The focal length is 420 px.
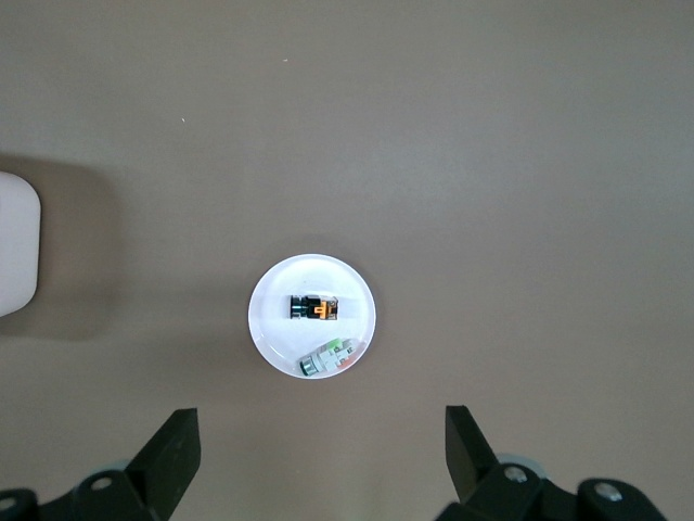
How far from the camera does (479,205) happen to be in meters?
0.619

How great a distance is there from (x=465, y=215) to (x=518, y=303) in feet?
0.516

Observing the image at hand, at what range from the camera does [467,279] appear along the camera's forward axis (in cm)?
62.9

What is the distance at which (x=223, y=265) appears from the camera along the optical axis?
24.23 inches

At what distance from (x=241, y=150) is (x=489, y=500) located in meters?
0.580

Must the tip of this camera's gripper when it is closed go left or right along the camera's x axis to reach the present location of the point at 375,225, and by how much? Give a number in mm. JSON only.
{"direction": "right", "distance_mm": 49}

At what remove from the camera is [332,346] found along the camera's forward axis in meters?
0.606

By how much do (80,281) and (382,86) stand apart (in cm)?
52.2

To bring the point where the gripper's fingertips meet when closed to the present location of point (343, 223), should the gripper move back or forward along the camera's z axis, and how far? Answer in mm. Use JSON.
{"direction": "forward", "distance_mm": 452}

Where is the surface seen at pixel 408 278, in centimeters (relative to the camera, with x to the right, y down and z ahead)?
(8.7, 2.4, 62.6)

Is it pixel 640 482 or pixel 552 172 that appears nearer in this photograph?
pixel 552 172

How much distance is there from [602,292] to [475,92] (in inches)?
14.08

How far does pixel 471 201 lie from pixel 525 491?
0.558 m

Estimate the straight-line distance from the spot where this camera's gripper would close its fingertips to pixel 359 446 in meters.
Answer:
0.535

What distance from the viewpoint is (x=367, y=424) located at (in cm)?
64.5

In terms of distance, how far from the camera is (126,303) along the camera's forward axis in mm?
615

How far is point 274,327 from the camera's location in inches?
24.47

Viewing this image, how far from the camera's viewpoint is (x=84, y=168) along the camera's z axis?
0.595 meters

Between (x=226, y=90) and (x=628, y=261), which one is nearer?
(x=226, y=90)

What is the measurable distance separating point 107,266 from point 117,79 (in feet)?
0.871

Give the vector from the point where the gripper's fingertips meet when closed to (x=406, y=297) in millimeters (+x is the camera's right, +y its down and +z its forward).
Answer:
(95, -6, 465)

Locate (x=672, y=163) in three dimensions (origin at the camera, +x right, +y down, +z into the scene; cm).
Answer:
(48.4, -14.8, 62.2)

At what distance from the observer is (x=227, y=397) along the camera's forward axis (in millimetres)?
633

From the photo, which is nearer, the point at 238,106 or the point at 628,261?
the point at 238,106

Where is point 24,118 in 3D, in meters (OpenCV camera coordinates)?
(-0.458, -0.202, 0.586)
